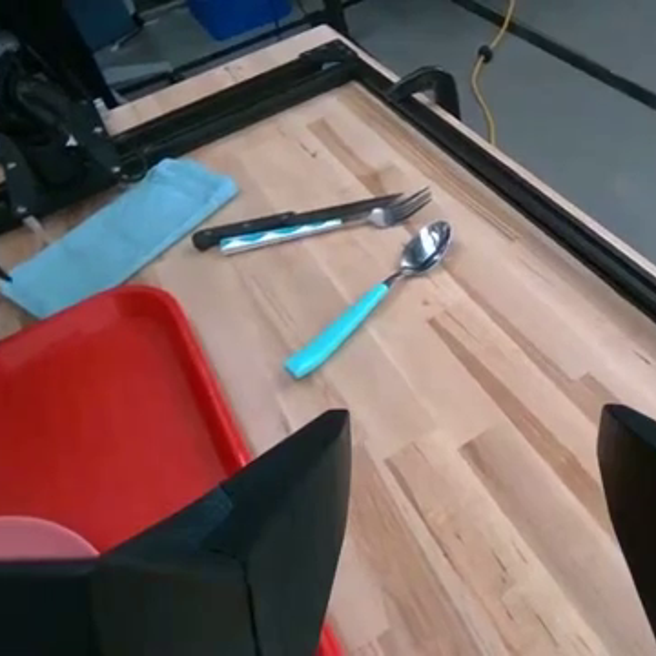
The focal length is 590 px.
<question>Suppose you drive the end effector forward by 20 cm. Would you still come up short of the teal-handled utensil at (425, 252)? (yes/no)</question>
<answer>yes</answer>
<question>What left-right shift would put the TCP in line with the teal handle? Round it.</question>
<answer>8 cm left</answer>
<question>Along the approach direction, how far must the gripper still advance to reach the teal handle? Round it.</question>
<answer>34 cm</answer>
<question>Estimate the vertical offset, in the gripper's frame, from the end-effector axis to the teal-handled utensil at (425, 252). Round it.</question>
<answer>7 cm down</answer>
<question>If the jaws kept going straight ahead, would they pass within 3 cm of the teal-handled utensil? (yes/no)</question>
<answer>no</answer>
